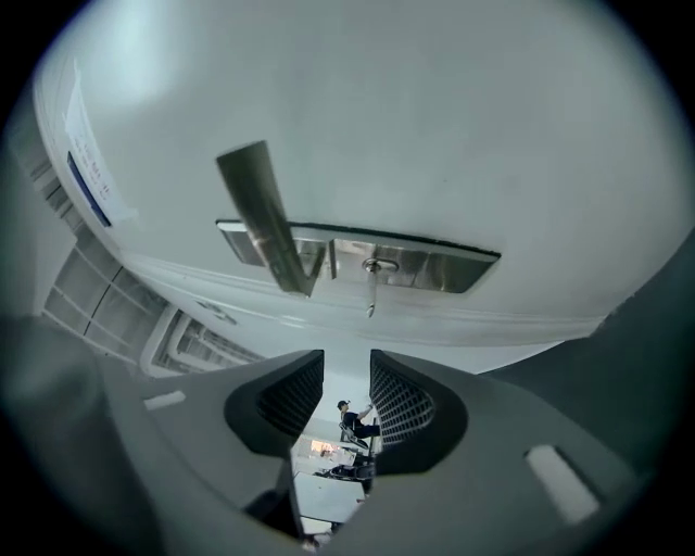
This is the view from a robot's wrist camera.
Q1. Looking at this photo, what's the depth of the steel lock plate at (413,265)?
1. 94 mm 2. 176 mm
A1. 2

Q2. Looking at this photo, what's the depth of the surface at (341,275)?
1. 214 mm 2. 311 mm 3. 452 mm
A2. 1

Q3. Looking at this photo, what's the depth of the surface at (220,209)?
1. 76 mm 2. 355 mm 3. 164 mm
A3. 3

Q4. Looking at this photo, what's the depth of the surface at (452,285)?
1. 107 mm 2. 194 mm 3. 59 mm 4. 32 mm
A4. 2

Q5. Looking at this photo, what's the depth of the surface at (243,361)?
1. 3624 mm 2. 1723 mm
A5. 2

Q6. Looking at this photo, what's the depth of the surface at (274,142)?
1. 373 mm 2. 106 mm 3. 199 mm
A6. 2

